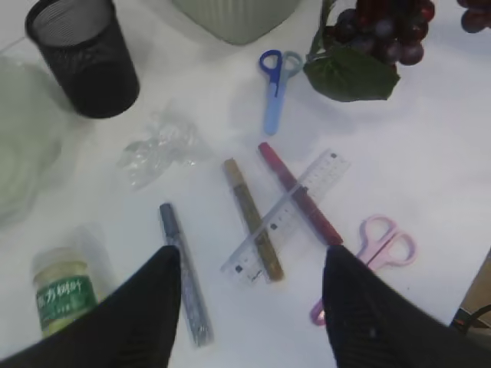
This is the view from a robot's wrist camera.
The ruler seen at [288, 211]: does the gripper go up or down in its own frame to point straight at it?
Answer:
You'd move down.
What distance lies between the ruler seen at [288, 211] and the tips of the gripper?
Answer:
Estimated at 249mm.
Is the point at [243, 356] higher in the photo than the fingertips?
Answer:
No.
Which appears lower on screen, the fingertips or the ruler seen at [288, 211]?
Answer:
In the image, the fingertips appear lower than the ruler seen at [288, 211].
